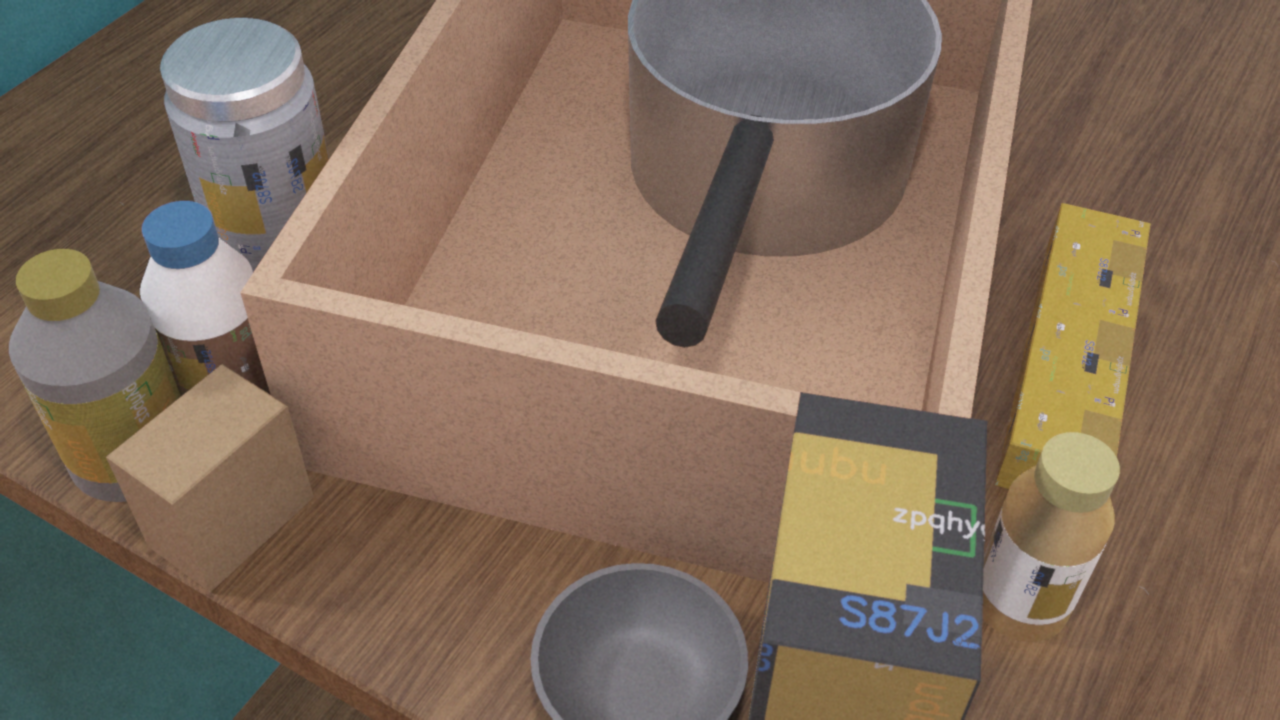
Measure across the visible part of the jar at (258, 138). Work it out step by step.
Real size ≈ 6.6 cm
Opposite edges: (183, 162), (320, 119)
Apparent size = √((320 − 183)² + (162 − 119)²) = 144 px
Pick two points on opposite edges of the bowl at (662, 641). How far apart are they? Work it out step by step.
Real size ≈ 8.7 cm
Opposite edges: (533, 641), (744, 641)
Apparent size = 744 − 533 = 211 px
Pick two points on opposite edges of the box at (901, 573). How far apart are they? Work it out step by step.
Real size ≈ 6.5 cm
Opposite edges: (774, 555), (982, 586)
Apparent size = √((982 − 774)² + (586 − 555)²) = 210 px
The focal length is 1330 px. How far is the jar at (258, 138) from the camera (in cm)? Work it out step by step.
Depth = focal length × real size / apparent size = 1330 × 6.6 / 144 = 61.0 cm
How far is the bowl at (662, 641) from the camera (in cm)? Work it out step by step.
Depth = focal length × real size / apparent size = 1330 × 8.7 / 211 = 54.8 cm
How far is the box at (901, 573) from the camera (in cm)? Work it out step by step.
Depth = focal length × real size / apparent size = 1330 × 6.5 / 210 = 41.2 cm
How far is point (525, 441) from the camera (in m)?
0.575
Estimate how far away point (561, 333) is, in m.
0.699
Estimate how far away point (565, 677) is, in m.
0.560
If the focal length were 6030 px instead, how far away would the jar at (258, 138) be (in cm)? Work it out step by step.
Depth = focal length × real size / apparent size = 6030 × 6.6 / 144 = 276.4 cm
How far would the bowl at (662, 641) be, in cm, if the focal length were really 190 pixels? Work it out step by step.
Depth = focal length × real size / apparent size = 190 × 8.7 / 211 = 7.8 cm
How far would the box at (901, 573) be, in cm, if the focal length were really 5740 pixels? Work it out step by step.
Depth = focal length × real size / apparent size = 5740 × 6.5 / 210 = 177.7 cm
